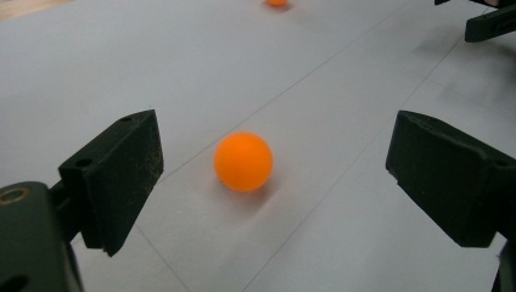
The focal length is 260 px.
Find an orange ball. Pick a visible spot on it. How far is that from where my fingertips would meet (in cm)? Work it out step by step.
Where the fingertips would meet: at (269, 134), depth ≈ 10.8 cm
Orange ball: at (242, 159), depth ≈ 16.4 cm
Forward = object depth − fingertip depth = 16.4 − 10.8 = 5.6 cm
Right of the fingertips ≈ -1.4 cm
Down from the fingertips ≈ 1.3 cm
Total distance = √(forward² + right² + down²) = √(5.6² + (-1.4)² + 1.3²) = 5.9 cm
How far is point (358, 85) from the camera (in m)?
0.271
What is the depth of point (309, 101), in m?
0.251
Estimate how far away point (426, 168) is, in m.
0.078
